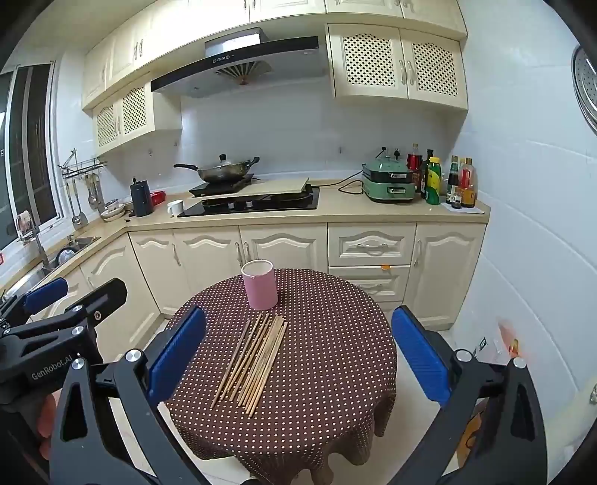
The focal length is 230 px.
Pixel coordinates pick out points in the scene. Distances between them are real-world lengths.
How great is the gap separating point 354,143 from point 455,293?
1.080 m

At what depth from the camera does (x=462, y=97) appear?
0.813m

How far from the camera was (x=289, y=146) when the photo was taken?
1.380 m

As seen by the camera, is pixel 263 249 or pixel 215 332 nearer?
pixel 215 332

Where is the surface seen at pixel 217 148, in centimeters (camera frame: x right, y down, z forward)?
(-55.7, -65.7, 143.0)

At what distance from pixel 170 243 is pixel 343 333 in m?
1.054

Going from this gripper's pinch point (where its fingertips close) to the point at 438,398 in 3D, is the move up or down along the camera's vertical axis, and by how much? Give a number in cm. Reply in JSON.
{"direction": "down", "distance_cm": 2.3}

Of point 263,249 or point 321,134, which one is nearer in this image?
point 263,249

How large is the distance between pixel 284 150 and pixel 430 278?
1.150 meters

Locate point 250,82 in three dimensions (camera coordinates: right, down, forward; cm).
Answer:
(-28.3, -96.5, 111.7)

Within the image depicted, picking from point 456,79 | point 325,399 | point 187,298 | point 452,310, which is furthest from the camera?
point 187,298

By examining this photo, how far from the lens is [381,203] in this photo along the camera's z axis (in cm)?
103.6

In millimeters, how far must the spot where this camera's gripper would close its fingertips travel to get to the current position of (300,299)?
489

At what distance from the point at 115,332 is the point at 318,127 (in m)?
1.779

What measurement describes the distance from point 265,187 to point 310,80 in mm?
758

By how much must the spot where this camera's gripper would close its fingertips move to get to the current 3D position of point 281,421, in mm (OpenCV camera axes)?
(-29, 262, 169)

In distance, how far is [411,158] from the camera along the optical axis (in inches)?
45.02

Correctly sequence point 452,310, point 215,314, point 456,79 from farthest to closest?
point 452,310, point 456,79, point 215,314

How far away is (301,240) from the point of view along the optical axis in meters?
1.020

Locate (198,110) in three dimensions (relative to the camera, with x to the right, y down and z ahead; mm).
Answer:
(-701, -938, 1316)

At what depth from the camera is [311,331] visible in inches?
19.47

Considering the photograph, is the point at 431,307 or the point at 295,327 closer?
the point at 295,327

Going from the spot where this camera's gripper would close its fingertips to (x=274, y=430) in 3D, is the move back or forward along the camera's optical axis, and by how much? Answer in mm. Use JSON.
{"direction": "forward", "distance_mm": 154}

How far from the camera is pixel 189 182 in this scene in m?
1.572

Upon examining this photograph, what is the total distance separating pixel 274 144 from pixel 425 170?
36.62 inches

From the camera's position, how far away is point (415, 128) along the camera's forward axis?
1.198 m

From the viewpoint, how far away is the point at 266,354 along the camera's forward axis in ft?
1.426
